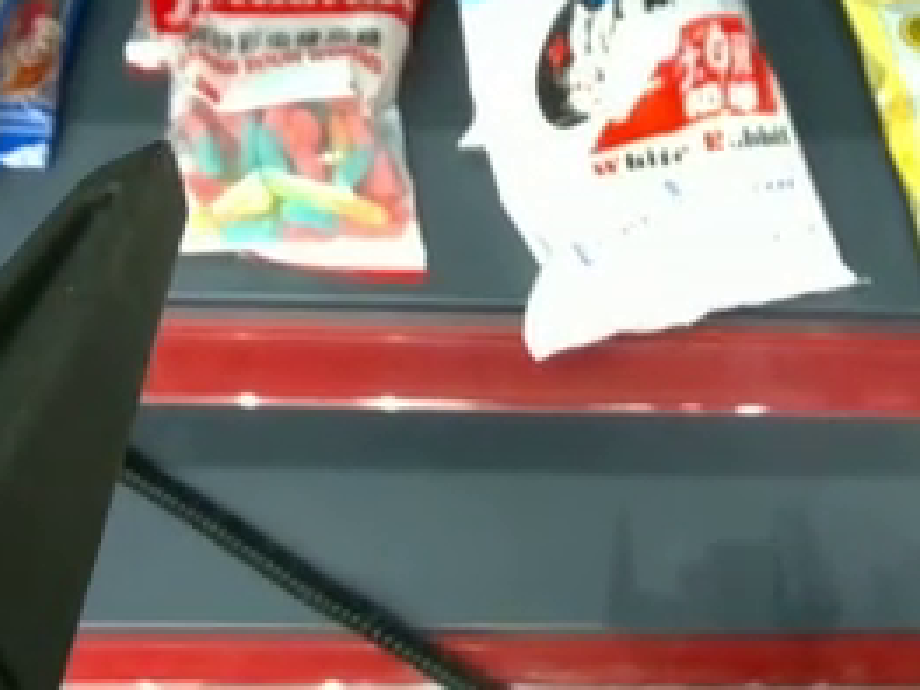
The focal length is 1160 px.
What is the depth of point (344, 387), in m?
0.462
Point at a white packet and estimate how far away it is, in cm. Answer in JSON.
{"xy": [638, 138], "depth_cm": 45.0}
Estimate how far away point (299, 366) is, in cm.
45.6
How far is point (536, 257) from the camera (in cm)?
46.3
